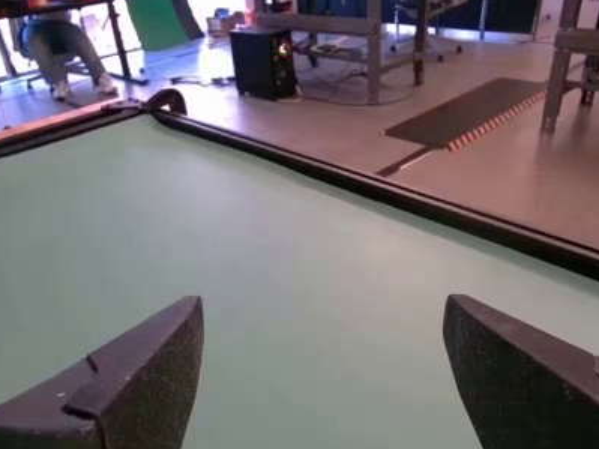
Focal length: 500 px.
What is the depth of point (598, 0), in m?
2.853
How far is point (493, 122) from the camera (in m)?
2.645
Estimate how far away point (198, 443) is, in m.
0.282
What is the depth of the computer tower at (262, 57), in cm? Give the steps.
Physical size ≈ 43.5 cm
Edges: (259, 27), (268, 97)
Apparent size = √((268 - 259)² + (97 - 27)²) = 71 px
Depth = focal length × physical size / apparent size = 500 × 43.5 / 71 = 306.3 cm
